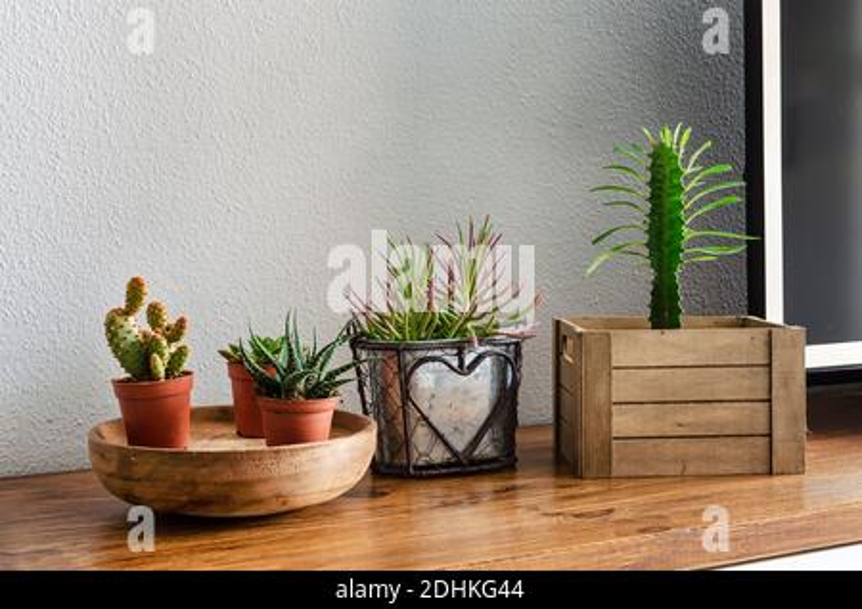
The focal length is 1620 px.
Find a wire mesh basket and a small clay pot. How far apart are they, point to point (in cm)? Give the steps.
Wire mesh basket: pixel (441, 405), depth: about 126.6 cm
Small clay pot: pixel (156, 410), depth: about 117.9 cm
Offset across the image: about 20.8 cm
Depth offset = 126.6 - 117.9 = 8.7 cm
Total distance = sqrt(offset across the image^2 + depth offset^2) = sqrt(20.8^2 + 8.7^2) = 22.5 cm
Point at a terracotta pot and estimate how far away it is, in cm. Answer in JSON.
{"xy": [295, 420], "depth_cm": 115.8}
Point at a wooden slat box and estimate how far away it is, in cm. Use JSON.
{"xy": [679, 397], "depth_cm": 127.4}
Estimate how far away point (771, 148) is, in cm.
142.8
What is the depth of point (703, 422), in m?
1.280
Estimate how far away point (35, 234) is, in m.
1.303
